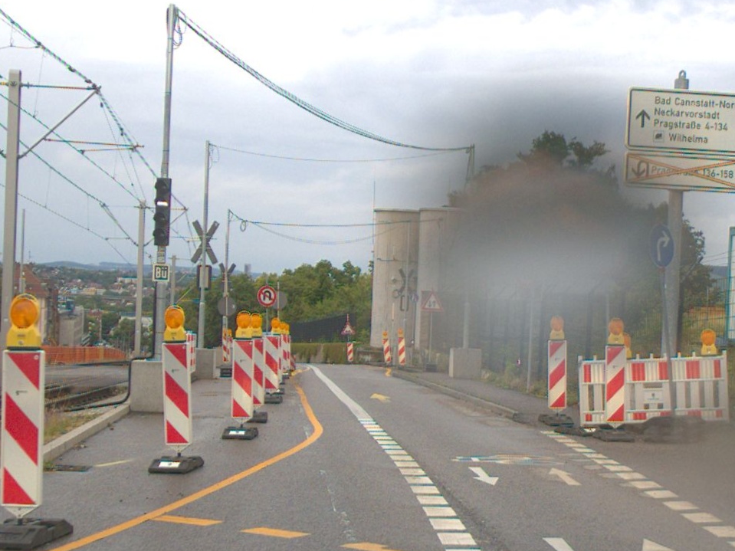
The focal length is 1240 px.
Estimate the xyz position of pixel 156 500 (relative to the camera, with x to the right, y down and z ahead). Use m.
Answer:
(-1.80, 1.83, 10.61)

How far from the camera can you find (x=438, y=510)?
10.2 m

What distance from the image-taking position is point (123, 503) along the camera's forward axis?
1039 cm

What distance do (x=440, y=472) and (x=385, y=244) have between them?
2493 inches

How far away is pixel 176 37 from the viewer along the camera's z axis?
72.1ft

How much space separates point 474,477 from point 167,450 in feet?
10.8

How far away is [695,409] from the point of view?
1790cm

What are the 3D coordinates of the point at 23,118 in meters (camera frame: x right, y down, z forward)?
(-8.57, -3.73, 31.45)

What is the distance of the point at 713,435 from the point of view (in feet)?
55.0

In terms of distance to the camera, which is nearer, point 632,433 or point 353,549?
point 353,549

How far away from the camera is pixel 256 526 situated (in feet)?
30.5

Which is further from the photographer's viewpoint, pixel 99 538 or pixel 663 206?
pixel 663 206

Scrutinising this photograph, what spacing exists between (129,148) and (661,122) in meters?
16.4

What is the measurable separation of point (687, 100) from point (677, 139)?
1.96 ft

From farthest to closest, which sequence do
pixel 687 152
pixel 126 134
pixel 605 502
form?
pixel 126 134 > pixel 687 152 > pixel 605 502

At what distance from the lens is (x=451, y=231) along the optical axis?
72.9 metres

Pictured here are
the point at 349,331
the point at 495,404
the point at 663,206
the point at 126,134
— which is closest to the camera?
the point at 663,206

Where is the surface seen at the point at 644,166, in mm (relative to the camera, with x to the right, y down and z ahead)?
(4254, -1595, 18882)

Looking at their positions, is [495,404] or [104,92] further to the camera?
[104,92]

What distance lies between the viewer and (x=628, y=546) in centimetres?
858

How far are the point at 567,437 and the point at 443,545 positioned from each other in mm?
8655

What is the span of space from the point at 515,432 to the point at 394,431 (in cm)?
176

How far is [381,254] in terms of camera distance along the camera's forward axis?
76103mm
